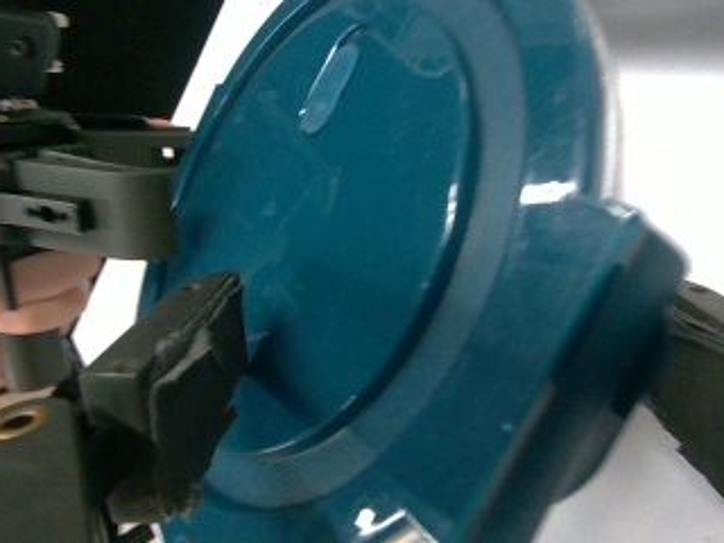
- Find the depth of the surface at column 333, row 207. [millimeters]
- about 105 millimeters
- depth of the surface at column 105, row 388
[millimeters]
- about 65 millimeters
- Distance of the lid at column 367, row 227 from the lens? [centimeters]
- about 9.5 centimeters
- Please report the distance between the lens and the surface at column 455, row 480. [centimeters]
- about 6.8 centimeters
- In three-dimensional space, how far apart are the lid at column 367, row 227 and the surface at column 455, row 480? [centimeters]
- about 4.8 centimeters
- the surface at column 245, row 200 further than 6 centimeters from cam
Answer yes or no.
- yes
